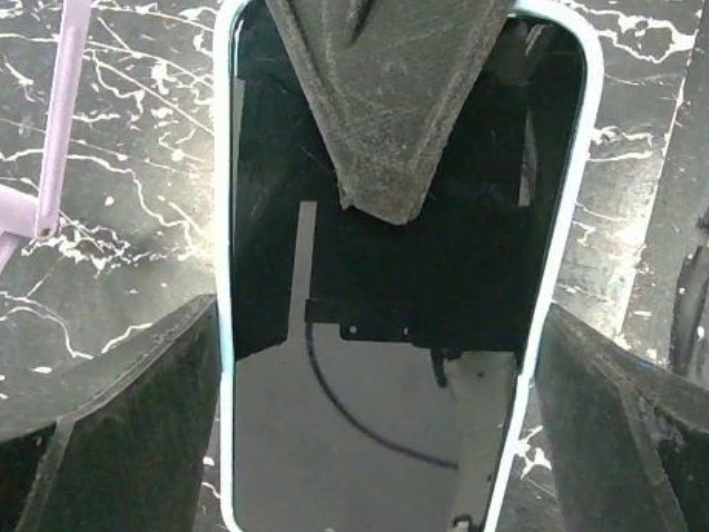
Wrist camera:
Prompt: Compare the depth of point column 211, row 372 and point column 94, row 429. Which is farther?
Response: point column 211, row 372

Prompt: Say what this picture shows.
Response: A gripper with dark fingers is positioned over a phone with a pale blue edge lying on a dark marbled surface.

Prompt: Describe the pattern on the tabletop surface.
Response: Dark marble with white veins

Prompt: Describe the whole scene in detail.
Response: A phone with a dark, glossy screen and a pale blue edge lies on a dark marbled surface with white veins. Dark gripper fingers reach in from the top and both lower sides, and the screen reflects dark shapes and a curved cable. A thin lilac object is partly visible at the left, and something black sits at the right edge.

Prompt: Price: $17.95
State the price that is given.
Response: The price is $17.95.

